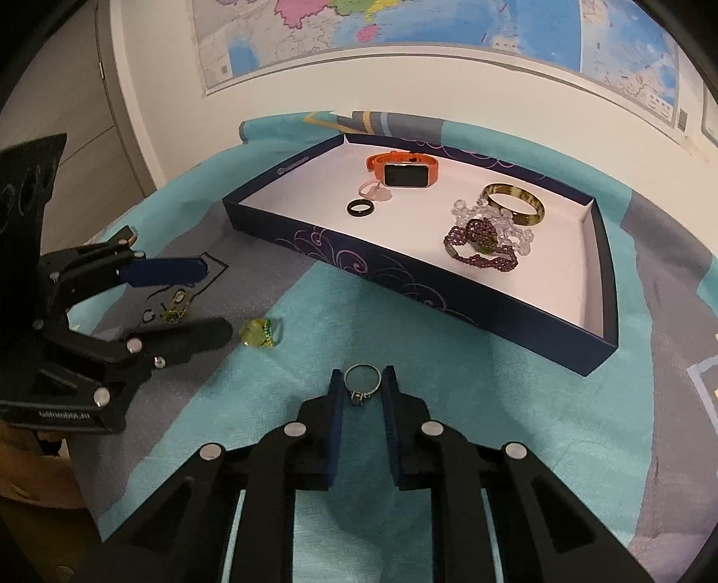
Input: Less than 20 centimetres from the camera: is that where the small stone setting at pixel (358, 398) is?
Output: yes
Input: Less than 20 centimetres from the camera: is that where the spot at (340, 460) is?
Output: yes
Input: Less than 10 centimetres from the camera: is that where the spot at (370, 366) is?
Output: no
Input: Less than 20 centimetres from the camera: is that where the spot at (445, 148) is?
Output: no
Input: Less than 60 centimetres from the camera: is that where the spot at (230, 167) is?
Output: yes
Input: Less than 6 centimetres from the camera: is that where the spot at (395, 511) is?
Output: no
